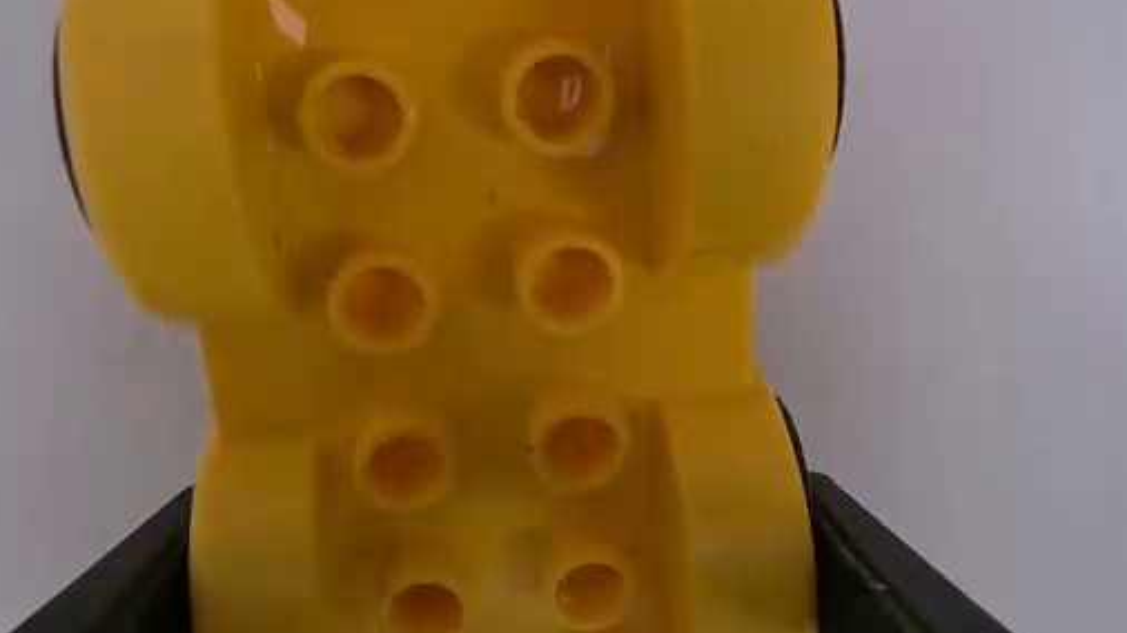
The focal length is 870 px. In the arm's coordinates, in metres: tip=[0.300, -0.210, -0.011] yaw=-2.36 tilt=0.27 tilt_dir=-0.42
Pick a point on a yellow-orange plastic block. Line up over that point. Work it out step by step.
Yellow-orange plastic block: pixel (448, 88)
Where the gripper would land: (504, 529)
Gap right in the picture ~ -0.002 m
Gap up in the picture ~ 0.049 m
Picture right, in the arm's axes = (cos(yaw), sin(yaw)) = (cos(-2.36), sin(-2.36)) = (-0.710, -0.704)
Picture up, in the arm's axes = (-sin(yaw), cos(yaw)) = (0.704, -0.710)
Move = gap right * picture right + gap up * picture up = -0.002 * (-0.710, -0.704) + 0.049 * (0.704, -0.710) = (0.036, -0.033) m
New position = tip + move = (0.300, -0.210) + (0.036, -0.033) = (0.336, -0.243) m
Length of the move = sqrt(0.036**2 + (-0.033)**2) = 0.049 m
Lined up to begin with (within 0.02 m)? 0.049 >= 0.02, so no
